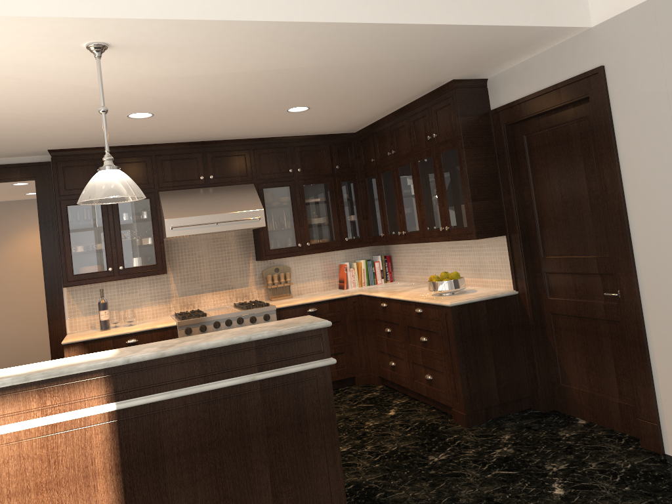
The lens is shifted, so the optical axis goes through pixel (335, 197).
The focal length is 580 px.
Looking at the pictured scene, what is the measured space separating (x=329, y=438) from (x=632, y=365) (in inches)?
78.3

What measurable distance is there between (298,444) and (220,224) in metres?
2.96

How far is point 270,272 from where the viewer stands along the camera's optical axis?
610 cm

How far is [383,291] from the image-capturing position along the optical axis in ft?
18.3

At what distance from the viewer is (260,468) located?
270 cm

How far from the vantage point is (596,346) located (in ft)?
12.9

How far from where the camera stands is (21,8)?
8.08 feet

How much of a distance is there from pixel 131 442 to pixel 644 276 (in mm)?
2913

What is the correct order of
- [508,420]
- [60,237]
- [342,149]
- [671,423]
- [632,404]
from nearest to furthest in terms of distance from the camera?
[671,423], [632,404], [508,420], [60,237], [342,149]

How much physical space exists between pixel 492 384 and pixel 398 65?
8.05ft

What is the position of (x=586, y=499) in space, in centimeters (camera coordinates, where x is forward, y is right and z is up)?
(298, 129, -156)

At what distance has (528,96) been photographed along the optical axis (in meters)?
4.16

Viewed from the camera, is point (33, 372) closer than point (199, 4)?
Yes

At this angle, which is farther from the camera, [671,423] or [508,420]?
[508,420]

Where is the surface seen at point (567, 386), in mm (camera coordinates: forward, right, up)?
(4213, 1687, -1374)

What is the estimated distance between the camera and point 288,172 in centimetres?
604

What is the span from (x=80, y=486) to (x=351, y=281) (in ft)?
13.3

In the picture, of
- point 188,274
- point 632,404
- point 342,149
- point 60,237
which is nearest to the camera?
point 632,404

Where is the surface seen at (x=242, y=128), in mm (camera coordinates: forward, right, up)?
(5362, -865, 638)

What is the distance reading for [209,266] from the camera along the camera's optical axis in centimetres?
595

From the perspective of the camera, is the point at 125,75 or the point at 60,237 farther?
the point at 60,237

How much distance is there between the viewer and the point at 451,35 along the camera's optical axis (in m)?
3.42

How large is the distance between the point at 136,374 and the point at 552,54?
324cm
